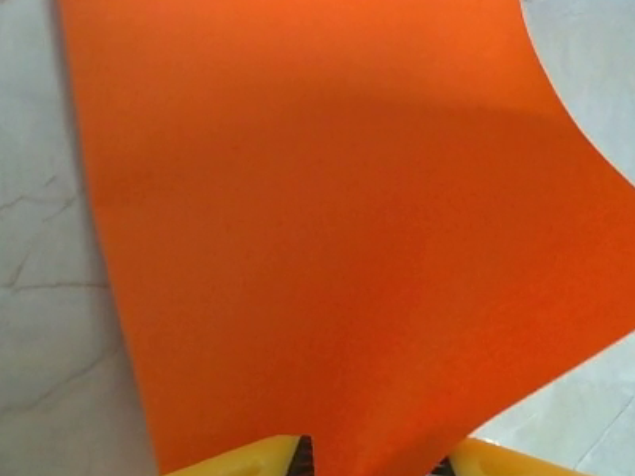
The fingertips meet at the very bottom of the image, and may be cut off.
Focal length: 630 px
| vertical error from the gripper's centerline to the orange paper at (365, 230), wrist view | up: 0.016 metres |
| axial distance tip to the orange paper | 0.049 metres |
